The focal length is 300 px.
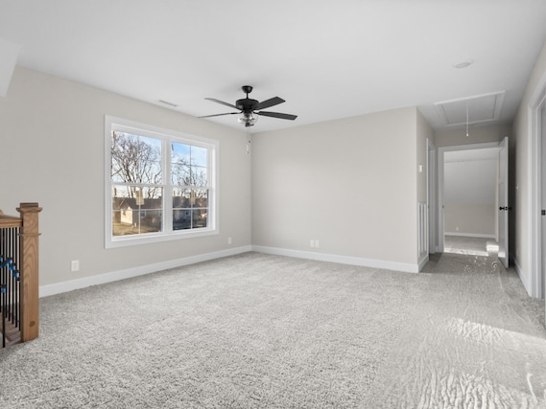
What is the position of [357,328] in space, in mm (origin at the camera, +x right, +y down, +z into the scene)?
(717, 1049, 2553)

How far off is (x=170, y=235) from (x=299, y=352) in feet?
10.7

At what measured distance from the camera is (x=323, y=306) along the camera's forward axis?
306cm

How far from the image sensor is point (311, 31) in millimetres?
2554

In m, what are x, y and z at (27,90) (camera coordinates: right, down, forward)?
(-2.64, -1.23, 3.27)

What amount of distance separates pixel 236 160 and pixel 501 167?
4820 millimetres

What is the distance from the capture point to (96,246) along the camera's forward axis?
3884 millimetres

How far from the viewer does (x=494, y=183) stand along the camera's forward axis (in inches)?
332

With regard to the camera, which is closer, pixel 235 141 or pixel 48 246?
pixel 48 246

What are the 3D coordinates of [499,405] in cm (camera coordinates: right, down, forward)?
(119, 106, 157)

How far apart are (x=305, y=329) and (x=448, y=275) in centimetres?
287

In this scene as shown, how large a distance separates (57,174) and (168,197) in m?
1.58

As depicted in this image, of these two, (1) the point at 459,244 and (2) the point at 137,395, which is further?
(1) the point at 459,244

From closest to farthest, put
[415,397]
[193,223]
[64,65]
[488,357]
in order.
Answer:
1. [415,397]
2. [488,357]
3. [64,65]
4. [193,223]

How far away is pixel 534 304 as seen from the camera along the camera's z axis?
3.09 meters

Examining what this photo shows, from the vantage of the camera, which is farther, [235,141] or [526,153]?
[235,141]

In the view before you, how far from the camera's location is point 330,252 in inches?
211

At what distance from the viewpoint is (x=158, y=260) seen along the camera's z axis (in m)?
4.62

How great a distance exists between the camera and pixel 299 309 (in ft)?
9.80

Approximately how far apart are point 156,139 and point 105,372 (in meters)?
3.56

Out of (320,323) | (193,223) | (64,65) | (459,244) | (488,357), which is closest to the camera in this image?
(488,357)

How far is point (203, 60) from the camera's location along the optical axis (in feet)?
10.2

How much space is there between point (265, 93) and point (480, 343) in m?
3.52
